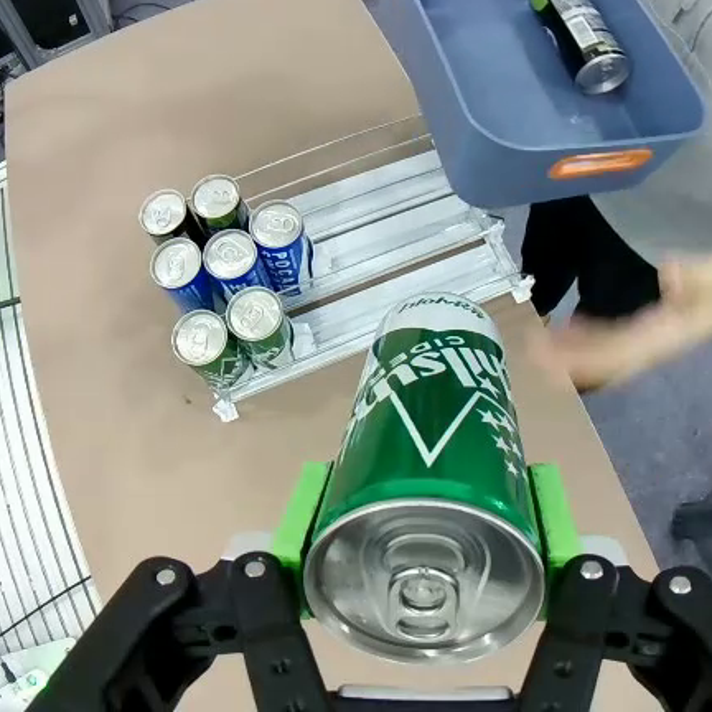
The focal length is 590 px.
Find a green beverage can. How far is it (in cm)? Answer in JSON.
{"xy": [424, 567], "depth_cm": 10.1}
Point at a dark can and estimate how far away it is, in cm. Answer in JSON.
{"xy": [592, 53], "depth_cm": 43.8}
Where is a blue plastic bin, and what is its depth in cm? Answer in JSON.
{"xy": [478, 18], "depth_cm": 50.1}
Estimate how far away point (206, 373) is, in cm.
53.4
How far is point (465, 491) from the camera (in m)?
0.100
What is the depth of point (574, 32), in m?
0.446
